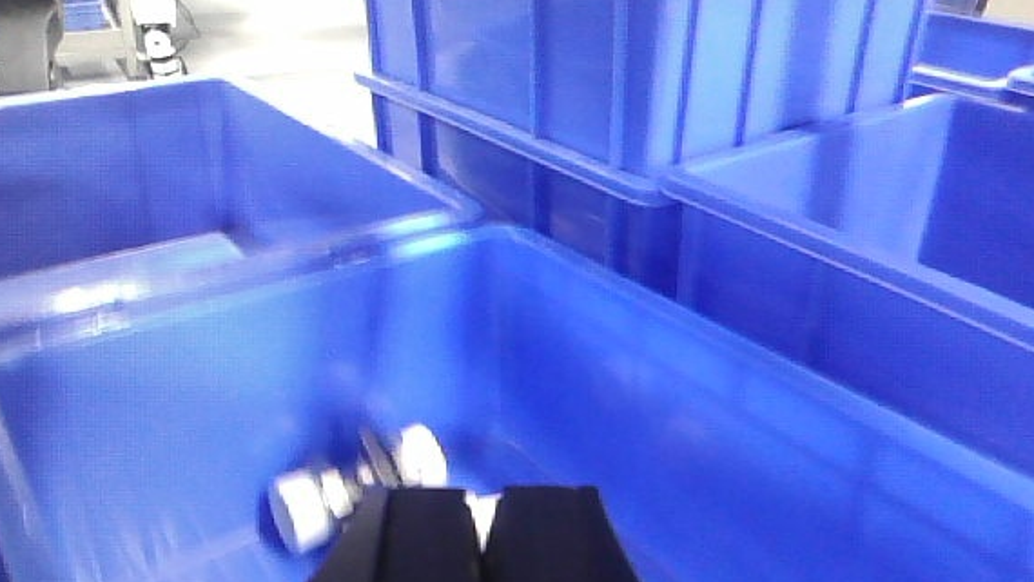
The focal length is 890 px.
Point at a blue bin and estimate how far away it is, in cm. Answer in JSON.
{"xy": [927, 185], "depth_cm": 80.2}
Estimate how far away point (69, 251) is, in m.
0.90
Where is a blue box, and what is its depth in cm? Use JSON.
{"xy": [644, 35], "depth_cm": 60.5}
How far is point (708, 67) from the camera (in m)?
0.65
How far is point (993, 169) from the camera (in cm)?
76.6
